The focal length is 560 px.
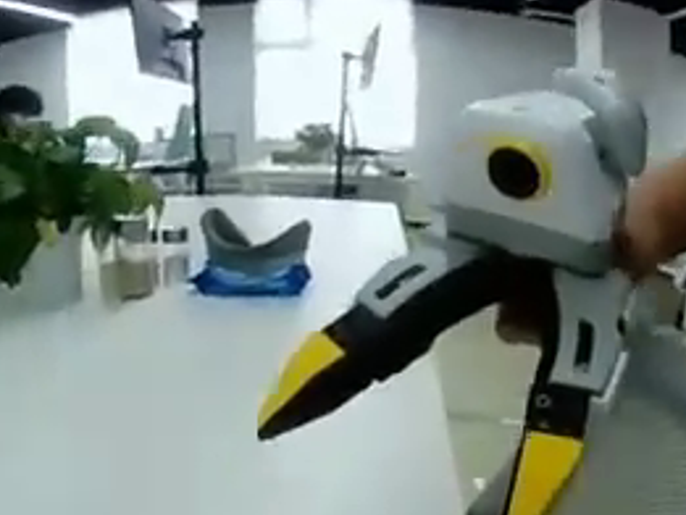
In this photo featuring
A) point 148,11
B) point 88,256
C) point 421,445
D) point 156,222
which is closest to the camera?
point 421,445

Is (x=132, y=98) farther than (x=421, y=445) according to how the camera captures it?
Yes

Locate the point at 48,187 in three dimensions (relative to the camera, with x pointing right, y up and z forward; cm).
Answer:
(-39.5, 11.4, 68.9)

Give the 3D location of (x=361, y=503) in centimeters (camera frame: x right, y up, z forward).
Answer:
(1.6, -17.0, 36.3)

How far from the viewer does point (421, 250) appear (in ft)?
0.856

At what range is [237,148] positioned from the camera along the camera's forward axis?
17.403 ft

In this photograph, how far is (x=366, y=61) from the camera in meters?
3.032

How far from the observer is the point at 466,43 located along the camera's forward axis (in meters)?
5.313

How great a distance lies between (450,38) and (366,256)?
487.4 cm

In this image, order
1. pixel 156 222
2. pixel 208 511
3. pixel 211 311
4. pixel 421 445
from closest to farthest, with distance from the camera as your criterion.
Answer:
1. pixel 208 511
2. pixel 421 445
3. pixel 211 311
4. pixel 156 222

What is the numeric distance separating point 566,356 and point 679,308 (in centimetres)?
340.0

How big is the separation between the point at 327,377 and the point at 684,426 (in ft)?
0.657

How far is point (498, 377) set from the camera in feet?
8.194

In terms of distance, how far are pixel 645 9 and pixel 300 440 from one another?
5.489 m

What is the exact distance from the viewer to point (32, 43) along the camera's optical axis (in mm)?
5329

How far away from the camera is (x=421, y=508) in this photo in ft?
1.190

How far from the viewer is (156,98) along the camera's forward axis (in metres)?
5.205

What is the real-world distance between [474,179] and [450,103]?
550.5 centimetres

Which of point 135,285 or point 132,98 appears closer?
point 135,285

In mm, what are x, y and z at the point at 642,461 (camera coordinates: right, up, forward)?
(176, -102, 269)

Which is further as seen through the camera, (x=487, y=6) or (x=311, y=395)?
(x=487, y=6)

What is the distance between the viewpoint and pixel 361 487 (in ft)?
1.253

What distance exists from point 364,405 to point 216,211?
48.4 cm
